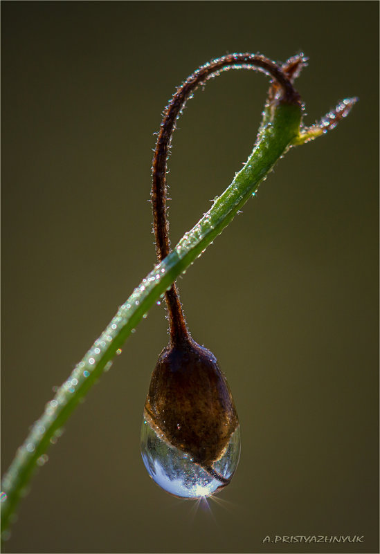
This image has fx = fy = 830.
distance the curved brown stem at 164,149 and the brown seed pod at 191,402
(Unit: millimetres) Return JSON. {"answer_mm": 9}
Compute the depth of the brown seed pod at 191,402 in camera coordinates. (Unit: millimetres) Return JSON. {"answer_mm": 31}
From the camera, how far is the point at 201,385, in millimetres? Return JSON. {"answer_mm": 31}
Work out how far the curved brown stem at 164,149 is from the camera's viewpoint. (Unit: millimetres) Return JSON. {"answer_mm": 29}
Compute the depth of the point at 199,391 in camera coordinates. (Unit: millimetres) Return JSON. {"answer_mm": 31}
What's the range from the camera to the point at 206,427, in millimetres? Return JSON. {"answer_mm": 31}
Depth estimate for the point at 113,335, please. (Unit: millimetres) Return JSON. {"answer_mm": 27}
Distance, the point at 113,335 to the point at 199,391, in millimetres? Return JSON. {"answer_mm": 6}
